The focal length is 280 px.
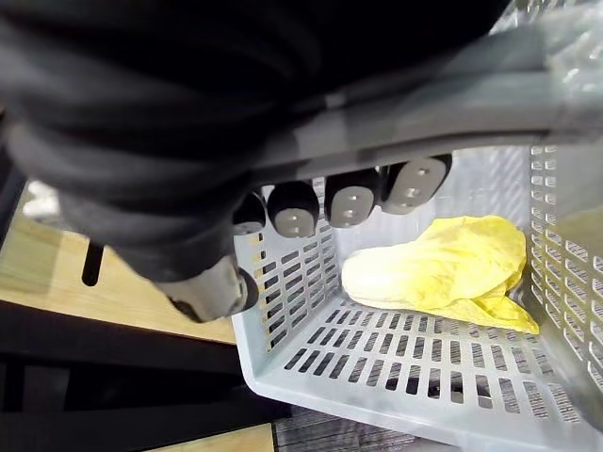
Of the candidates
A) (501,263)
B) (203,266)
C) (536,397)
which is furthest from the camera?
(501,263)

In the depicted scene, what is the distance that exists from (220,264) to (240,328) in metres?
0.178

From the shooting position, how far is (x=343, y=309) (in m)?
0.343

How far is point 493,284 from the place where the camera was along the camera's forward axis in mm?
277

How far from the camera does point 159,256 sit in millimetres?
67

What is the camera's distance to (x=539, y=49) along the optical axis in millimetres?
51

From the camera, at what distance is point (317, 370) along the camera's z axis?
0.848 ft

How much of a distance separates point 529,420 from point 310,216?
210 millimetres

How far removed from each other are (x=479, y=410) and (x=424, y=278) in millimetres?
132

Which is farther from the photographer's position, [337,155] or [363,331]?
[363,331]

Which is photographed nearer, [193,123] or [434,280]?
[193,123]

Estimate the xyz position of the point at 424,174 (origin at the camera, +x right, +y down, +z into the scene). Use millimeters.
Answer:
(40, -20, 89)

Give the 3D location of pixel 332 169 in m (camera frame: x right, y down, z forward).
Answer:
(0.009, -0.017, 0.070)

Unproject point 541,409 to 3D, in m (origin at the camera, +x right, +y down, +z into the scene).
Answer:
(0.167, 0.117, 0.191)

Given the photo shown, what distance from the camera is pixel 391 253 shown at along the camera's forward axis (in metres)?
0.334

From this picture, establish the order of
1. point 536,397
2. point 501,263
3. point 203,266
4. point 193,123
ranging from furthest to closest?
point 501,263
point 536,397
point 203,266
point 193,123

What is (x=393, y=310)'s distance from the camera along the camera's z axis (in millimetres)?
324

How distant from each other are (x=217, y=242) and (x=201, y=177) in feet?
0.067

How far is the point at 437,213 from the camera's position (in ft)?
1.054

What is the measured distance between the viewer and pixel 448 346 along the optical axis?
262 mm

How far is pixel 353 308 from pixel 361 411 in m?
0.139

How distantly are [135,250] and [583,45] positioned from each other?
9.5 centimetres

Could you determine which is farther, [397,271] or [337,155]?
[397,271]
